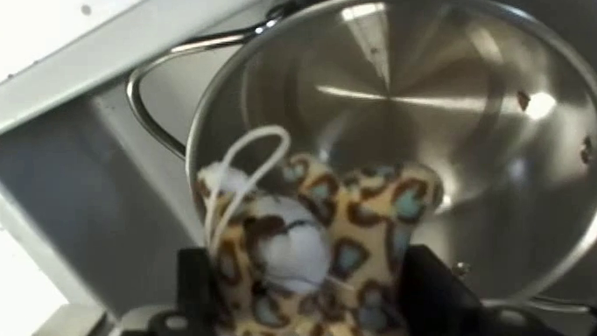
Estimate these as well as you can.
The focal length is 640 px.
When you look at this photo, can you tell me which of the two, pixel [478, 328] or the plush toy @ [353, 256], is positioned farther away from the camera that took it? The plush toy @ [353, 256]
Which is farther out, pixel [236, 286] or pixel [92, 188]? Pixel [92, 188]
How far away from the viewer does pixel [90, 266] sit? 27.8 centimetres
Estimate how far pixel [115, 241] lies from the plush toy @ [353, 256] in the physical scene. 16.9 centimetres
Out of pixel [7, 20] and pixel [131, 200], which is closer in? Pixel [7, 20]
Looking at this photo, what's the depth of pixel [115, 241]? 29.1 centimetres
